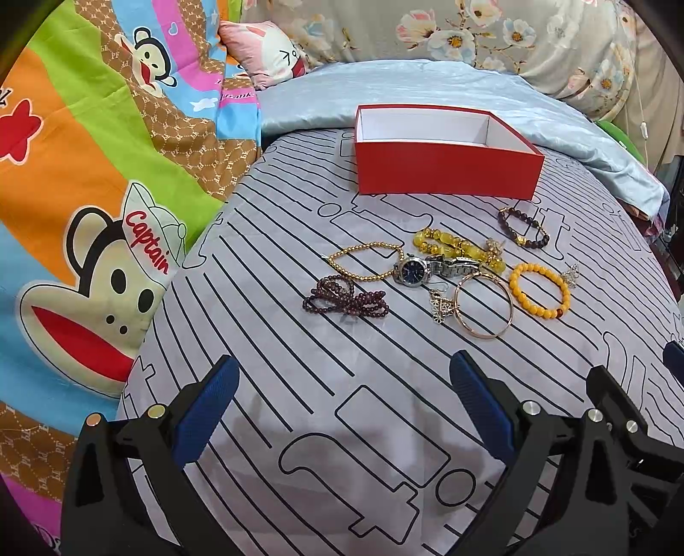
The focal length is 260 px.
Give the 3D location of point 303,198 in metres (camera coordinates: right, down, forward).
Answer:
(-0.046, -0.094, 0.298)

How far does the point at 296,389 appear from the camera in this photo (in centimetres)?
16.4

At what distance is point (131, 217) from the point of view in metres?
0.203

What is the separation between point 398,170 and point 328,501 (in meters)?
0.297

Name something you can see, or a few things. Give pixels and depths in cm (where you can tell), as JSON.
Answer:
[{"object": "yellow bracelet", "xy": [453, 246]}, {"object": "cartoon monkey blanket", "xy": [86, 193]}, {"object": "blue-faced watch", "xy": [413, 270], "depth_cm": 20.5}, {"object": "orange bead bracelet", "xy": [540, 291]}, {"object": "light blue quilt", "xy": [428, 86], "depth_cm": 57.3}, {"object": "empty red box", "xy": [445, 171], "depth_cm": 25.5}]

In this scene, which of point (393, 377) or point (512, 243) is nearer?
point (393, 377)

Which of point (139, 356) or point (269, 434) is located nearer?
point (269, 434)

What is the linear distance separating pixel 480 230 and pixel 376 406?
0.642ft

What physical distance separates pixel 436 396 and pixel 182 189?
1.241 ft

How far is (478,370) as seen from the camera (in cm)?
9.1

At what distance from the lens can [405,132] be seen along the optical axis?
1.251 feet

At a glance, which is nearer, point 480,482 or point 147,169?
point 480,482

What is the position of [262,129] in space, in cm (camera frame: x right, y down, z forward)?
(-15.7, -29.1, 44.2)

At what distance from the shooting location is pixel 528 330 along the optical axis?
16.7 centimetres

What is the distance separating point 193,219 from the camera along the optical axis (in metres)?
0.299

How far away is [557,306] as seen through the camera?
17.4 centimetres

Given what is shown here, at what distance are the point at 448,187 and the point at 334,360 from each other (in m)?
0.225

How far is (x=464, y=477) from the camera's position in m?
0.111
